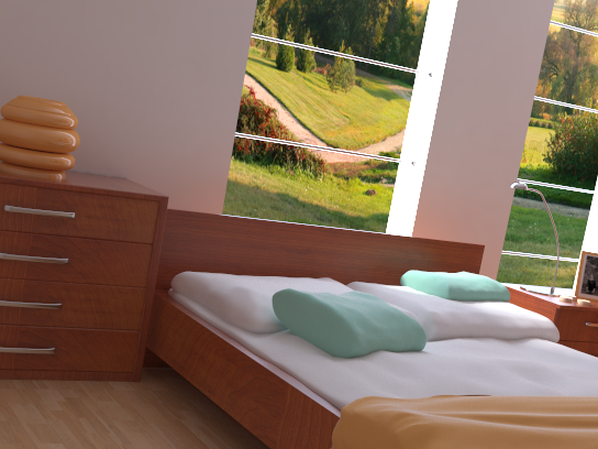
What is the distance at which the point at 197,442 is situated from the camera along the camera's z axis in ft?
8.90

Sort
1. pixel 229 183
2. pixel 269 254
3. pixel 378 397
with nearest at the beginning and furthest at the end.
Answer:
pixel 378 397 < pixel 269 254 < pixel 229 183

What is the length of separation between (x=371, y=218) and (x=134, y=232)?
3.42 meters

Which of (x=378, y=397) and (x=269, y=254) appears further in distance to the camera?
(x=269, y=254)

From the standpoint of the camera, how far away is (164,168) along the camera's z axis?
139 inches

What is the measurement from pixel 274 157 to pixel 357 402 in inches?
155

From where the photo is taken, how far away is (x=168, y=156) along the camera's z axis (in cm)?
354

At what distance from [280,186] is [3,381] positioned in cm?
335

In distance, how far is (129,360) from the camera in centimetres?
316

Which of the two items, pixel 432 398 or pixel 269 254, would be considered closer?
pixel 432 398

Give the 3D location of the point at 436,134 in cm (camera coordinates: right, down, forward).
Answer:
(58, -37, 409)

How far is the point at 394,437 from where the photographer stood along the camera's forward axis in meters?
2.05

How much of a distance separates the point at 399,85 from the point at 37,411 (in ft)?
13.3

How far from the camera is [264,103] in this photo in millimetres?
5991

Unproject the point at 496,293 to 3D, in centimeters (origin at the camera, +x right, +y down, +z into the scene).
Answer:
(73, 25, 360)

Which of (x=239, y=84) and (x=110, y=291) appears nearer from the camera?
(x=110, y=291)

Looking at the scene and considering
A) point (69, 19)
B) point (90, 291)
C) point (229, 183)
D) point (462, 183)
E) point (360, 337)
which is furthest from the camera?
point (229, 183)

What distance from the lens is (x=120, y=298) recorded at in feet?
10.2

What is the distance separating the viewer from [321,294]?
2.88 meters

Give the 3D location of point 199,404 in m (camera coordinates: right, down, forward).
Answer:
(-0.32, 0.57, 3.06)

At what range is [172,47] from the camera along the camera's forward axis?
347 centimetres

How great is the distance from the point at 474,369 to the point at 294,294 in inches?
22.3

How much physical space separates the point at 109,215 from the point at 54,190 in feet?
0.62
